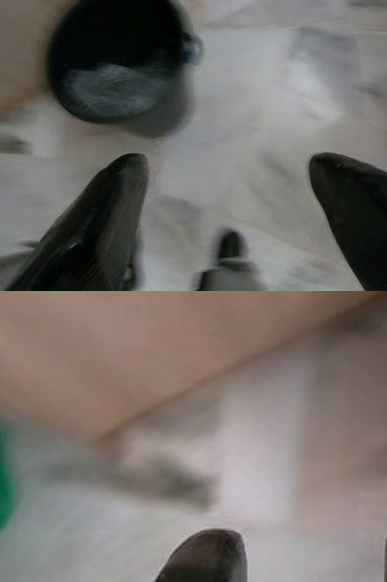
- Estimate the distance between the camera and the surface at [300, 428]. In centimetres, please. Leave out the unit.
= 79
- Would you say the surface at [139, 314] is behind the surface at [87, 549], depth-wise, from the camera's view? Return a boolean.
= false
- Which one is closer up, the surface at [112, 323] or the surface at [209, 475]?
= surface at [112, 323]
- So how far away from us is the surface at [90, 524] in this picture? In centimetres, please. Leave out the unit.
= 84
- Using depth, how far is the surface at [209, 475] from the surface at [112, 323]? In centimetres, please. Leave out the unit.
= 31
